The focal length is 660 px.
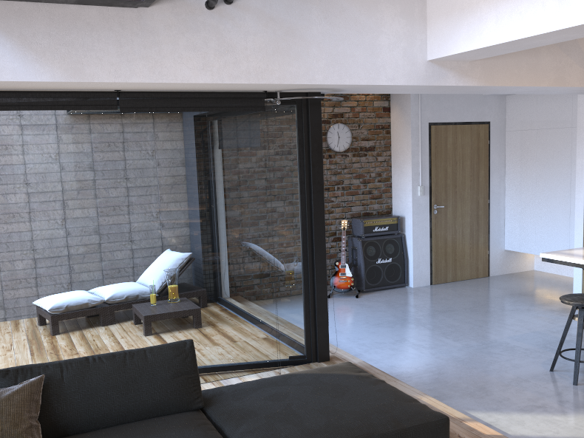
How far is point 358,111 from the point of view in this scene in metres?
8.52

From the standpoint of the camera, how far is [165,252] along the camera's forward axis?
15.9 ft

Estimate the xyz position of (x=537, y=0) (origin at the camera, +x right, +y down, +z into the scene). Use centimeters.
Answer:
(136, -122, 367)

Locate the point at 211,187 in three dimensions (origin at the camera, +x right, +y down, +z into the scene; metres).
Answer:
(-0.59, -0.23, 4.84)

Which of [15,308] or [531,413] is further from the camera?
[15,308]

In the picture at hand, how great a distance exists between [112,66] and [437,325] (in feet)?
14.2

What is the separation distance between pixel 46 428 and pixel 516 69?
402cm

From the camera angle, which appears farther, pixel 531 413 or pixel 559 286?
pixel 559 286

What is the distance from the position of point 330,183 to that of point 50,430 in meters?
5.85

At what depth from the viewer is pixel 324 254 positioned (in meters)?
4.97

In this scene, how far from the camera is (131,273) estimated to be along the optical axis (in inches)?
190

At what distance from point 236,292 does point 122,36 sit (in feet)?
6.68

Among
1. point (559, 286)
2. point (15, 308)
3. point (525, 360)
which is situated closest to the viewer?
point (15, 308)

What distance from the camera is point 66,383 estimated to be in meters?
3.05

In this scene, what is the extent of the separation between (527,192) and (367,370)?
4637 millimetres

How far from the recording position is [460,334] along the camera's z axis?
6.30 m

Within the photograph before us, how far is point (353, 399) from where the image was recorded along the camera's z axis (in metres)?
3.26

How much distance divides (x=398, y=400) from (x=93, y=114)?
292cm

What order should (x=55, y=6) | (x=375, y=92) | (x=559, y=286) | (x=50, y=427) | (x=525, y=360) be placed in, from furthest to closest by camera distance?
(x=559, y=286) > (x=525, y=360) > (x=375, y=92) > (x=55, y=6) > (x=50, y=427)

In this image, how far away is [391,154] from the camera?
877cm

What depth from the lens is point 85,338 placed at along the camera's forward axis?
15.8ft

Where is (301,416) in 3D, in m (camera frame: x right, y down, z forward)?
(0.04, 0.94, 3.08)

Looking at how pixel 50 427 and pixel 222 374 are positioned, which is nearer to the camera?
pixel 50 427
